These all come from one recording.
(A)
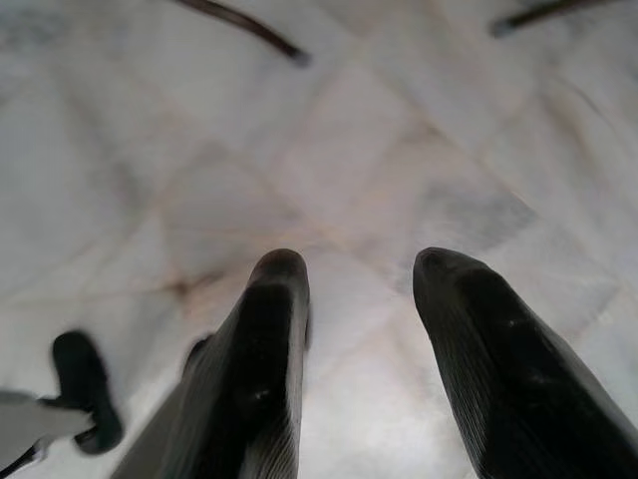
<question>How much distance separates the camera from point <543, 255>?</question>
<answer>Approximately 26.1 inches.</answer>
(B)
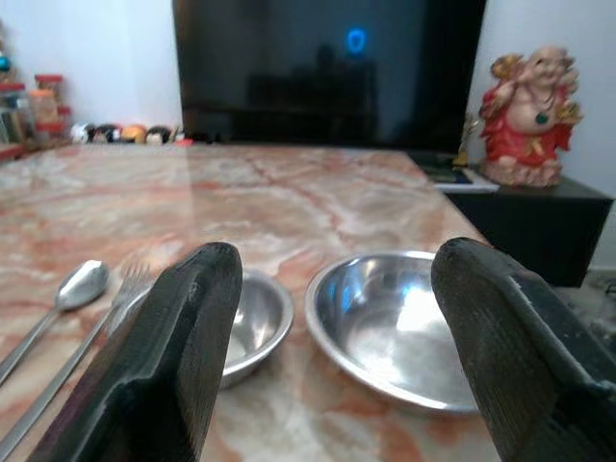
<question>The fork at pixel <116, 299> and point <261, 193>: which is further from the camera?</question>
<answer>Looks like point <261, 193>.</answer>
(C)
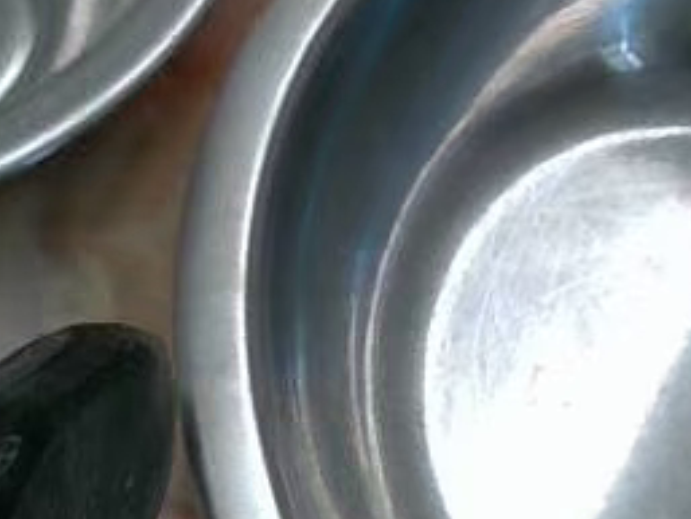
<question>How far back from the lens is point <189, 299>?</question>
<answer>It's 4.6 inches away.</answer>
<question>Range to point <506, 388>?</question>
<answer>I'd estimate 6.3 inches.</answer>
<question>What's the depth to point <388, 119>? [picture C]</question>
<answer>Somewhere near 5.9 inches.</answer>
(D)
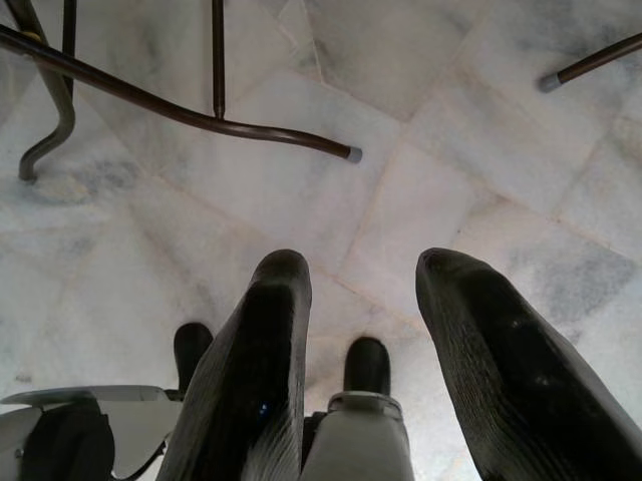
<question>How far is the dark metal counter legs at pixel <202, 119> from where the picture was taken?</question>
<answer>Depth: 22.8 inches.</answer>
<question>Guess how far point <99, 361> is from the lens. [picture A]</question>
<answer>Its depth is about 25.3 inches.</answer>
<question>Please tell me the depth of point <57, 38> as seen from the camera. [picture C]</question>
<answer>I'd say 6.6 inches.</answer>
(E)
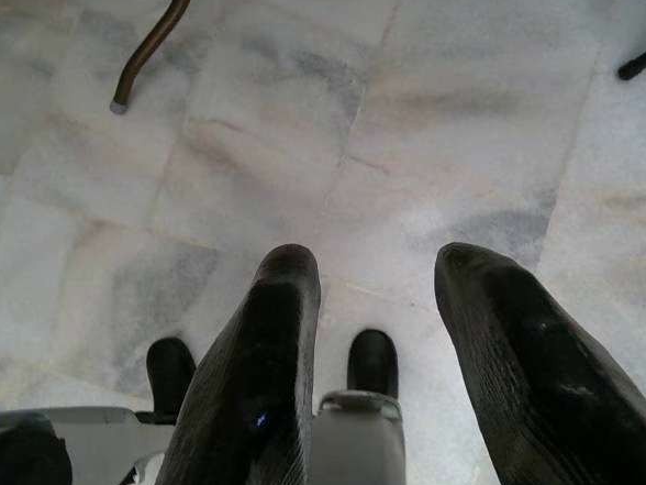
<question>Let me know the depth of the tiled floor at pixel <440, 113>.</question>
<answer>Roughly 26.8 inches from the viewpoint.</answer>
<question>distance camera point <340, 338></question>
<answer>Close to 25.6 inches.</answer>
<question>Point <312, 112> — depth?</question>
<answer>Around 28.0 inches.</answer>
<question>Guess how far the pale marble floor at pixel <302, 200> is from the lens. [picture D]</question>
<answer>It's about 27.5 inches away.</answer>
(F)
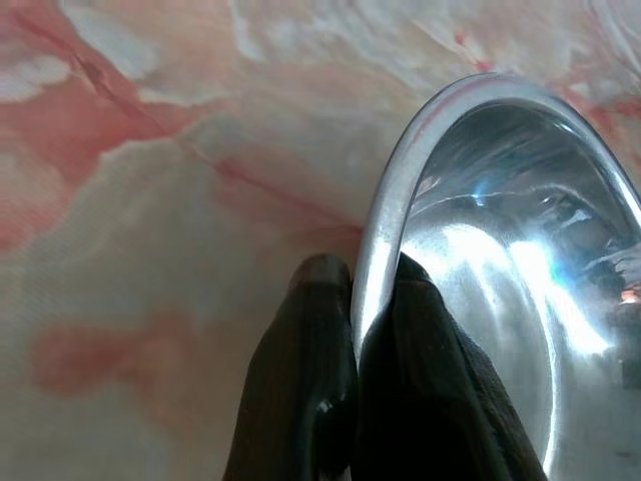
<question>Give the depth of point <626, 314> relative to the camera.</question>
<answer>Point <626, 314> sits about 6.2 inches away.</answer>
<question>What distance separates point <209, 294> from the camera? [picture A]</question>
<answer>Close to 25.8 inches.</answer>
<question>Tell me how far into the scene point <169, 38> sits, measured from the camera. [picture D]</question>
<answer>Close to 31.5 inches.</answer>
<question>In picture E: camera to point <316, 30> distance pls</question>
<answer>28.8 inches, roughly.</answer>
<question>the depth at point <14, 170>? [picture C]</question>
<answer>About 4.9 inches from the camera.</answer>
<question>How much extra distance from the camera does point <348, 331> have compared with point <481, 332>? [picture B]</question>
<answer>9.0 inches.</answer>
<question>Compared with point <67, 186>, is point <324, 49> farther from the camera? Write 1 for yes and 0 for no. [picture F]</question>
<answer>1</answer>
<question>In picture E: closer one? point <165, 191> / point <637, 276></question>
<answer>That would be point <637, 276>.</answer>
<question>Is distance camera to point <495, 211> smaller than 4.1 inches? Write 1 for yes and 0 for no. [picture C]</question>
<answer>0</answer>
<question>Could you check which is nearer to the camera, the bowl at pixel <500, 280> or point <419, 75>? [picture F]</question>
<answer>The bowl at pixel <500, 280> is closer to the camera.</answer>
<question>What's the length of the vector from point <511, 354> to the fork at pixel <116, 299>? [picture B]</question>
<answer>The distance is about 14.2 inches.</answer>
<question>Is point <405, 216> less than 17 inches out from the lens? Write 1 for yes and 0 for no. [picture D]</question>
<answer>0</answer>
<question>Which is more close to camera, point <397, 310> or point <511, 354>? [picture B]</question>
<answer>Looks like point <511, 354>.</answer>
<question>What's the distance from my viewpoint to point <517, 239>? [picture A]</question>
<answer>Approximately 26.1 inches.</answer>
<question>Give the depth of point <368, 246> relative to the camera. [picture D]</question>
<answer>Approximately 26.4 inches.</answer>
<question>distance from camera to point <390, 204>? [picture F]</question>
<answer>About 3.0 inches from the camera.</answer>
